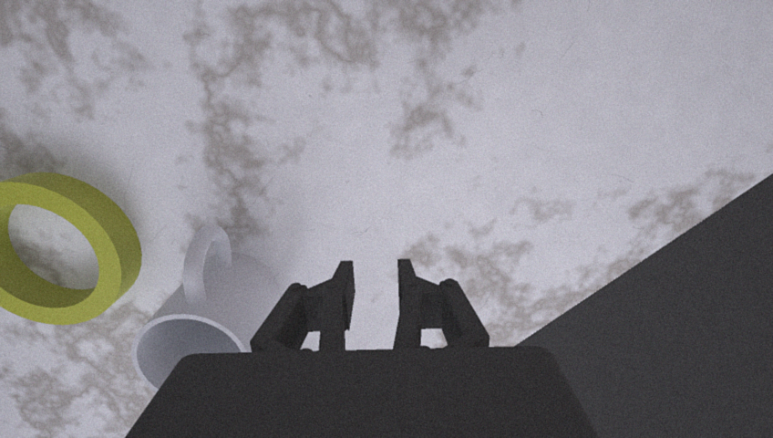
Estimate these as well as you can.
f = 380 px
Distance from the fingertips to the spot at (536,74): 16.2cm.
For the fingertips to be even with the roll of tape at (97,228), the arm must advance 6.1cm.
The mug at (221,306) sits 10.2cm from the gripper's fingertips.
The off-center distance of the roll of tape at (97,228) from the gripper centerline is 17.9cm to the left.
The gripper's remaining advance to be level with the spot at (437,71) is 9.3cm.
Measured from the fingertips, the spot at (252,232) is 12.7cm away.
